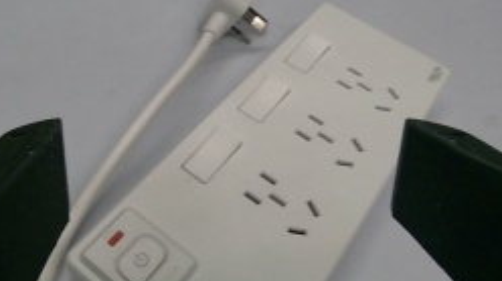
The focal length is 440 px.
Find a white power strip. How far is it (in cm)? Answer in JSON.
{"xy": [209, 257], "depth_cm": 17.2}
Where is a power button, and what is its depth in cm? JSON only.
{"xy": [144, 257], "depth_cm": 16.8}
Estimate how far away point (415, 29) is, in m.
0.299
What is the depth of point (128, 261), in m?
0.166
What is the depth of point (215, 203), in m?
0.186
